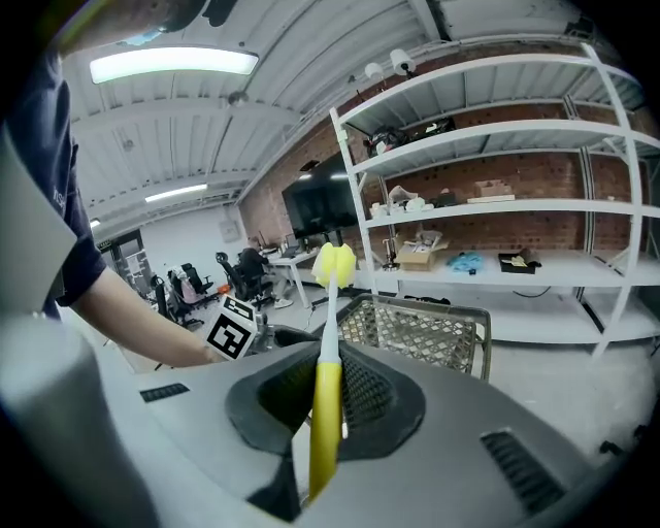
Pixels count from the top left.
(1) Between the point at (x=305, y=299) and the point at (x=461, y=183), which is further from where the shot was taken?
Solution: the point at (x=305, y=299)
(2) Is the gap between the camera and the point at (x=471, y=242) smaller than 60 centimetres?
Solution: nope
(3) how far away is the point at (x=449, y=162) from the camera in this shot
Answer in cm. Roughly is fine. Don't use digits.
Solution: ninety-nine centimetres
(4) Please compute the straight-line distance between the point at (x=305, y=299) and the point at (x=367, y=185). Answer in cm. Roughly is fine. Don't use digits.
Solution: one hundred sixty-six centimetres
